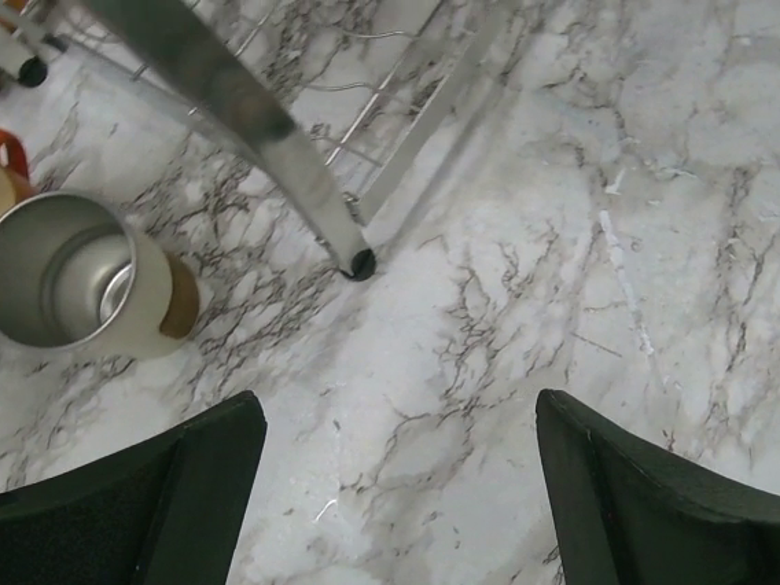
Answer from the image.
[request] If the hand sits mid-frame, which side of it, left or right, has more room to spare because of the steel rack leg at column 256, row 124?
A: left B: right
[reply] B: right
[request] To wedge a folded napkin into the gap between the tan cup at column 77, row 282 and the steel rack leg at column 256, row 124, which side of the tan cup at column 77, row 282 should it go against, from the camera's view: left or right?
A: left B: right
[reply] B: right
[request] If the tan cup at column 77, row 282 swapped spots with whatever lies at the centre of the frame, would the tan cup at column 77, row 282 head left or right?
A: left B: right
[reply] B: right
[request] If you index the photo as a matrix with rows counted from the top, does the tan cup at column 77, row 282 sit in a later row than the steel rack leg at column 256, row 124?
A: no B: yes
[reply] B: yes
